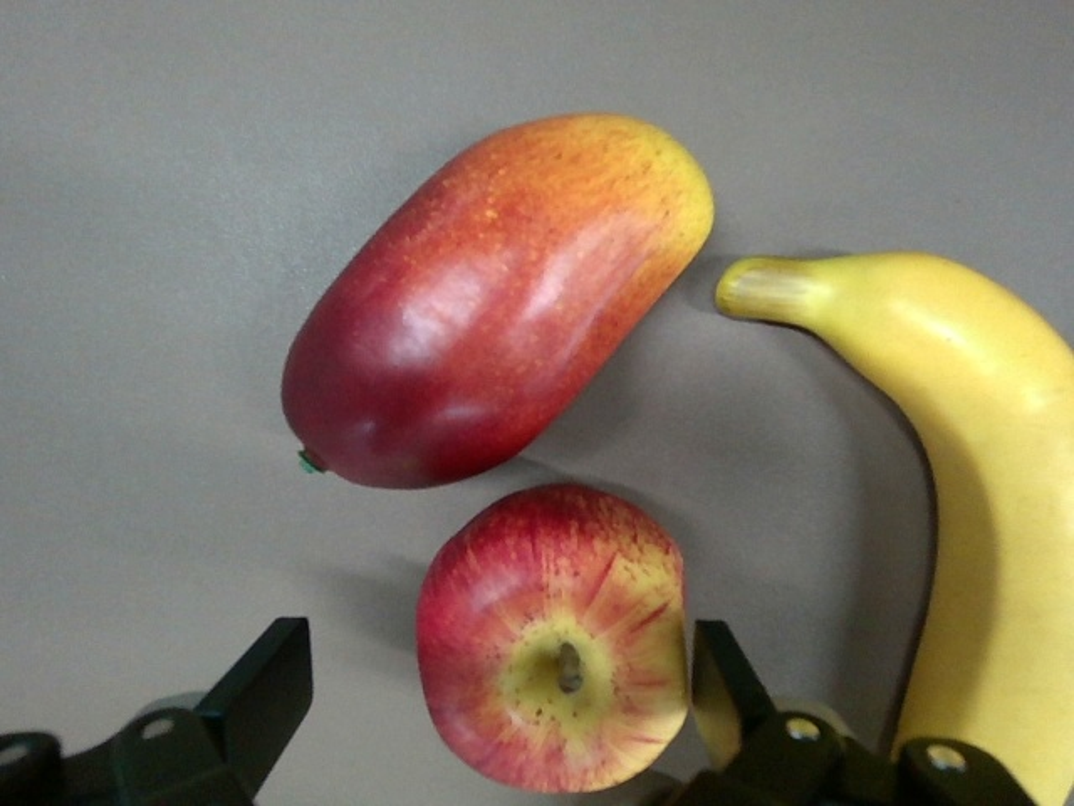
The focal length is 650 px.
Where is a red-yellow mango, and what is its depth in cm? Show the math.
Position in the image: (489, 303)
Edges: (336, 472), (644, 123)
Size in the image = √((644 - 336)² + (472 - 123)²) = 465 px
Real size ≈ 11.4 cm
Distance = focal length · real size / size in the image = 650 · 11.4 / 465 = 15.9 cm
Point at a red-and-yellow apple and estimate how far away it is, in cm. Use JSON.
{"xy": [554, 664], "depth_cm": 14.5}
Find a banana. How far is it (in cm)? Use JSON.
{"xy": [989, 506], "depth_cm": 16.8}
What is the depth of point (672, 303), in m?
0.198
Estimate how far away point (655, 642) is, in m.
0.141
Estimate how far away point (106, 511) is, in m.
0.211
